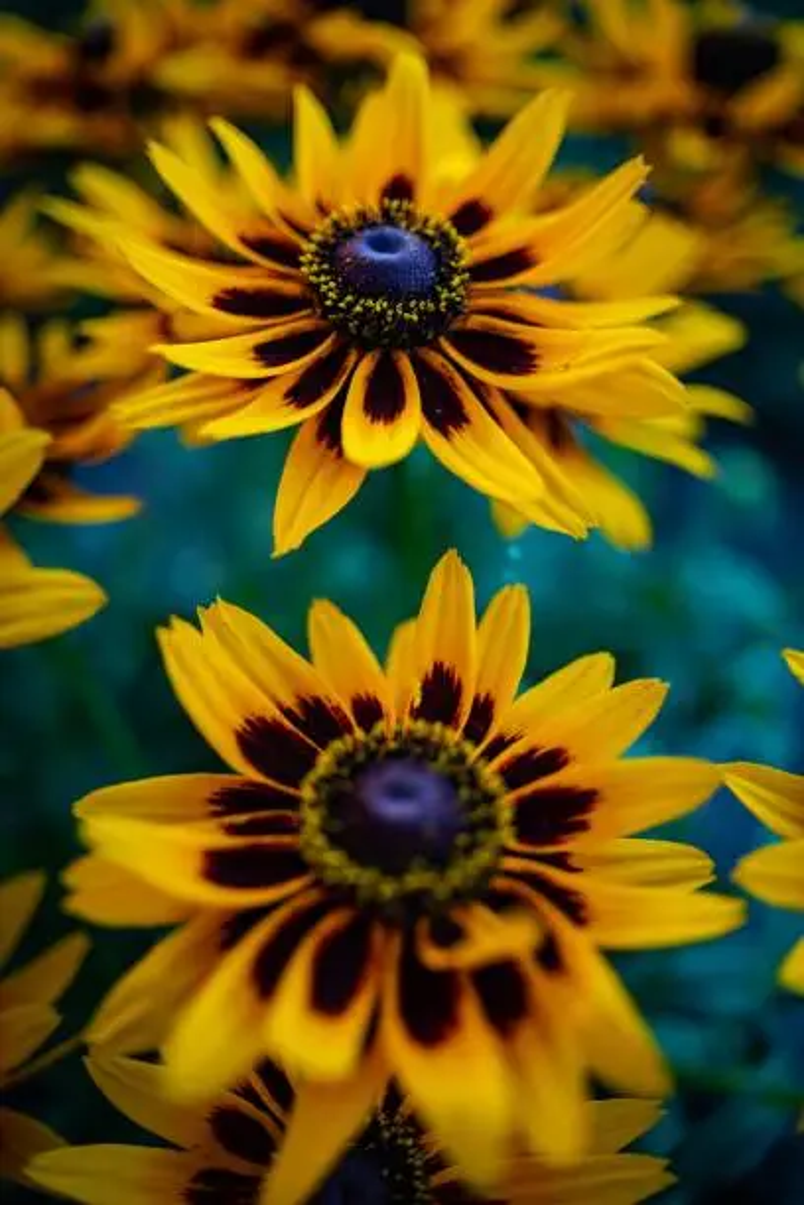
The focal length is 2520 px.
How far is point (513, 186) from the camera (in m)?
0.380
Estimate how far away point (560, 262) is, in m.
0.361
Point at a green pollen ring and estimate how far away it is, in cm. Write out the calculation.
Pixel: (420, 871)
Edges: (302, 808), (511, 833)
Apparent size = sqrt((511 - 302)^2 + (833 - 808)^2) = 210 px
Real size: about 2.6 cm
Depth = focal length * real size / apparent size = 2520 * 2.6 / 210 = 31.2 cm
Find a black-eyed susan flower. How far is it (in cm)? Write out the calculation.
Pixel: (399, 879)
Edges: (91, 849), (736, 908)
Apparent size = sqrt((736 - 91)^2 + (908 - 849)^2) = 648 px
Real size: about 7.7 cm
Depth = focal length * real size / apparent size = 2520 * 7.7 / 648 = 29.9 cm
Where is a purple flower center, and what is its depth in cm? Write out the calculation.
Pixel: (401, 816)
Edges: (337, 820), (462, 812)
Apparent size = sqrt((462 - 337)^2 + (820 - 812)^2) = 125 px
Real size: about 1.5 cm
Depth = focal length * real size / apparent size = 2520 * 1.5 / 125 = 30.2 cm
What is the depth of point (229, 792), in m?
0.314
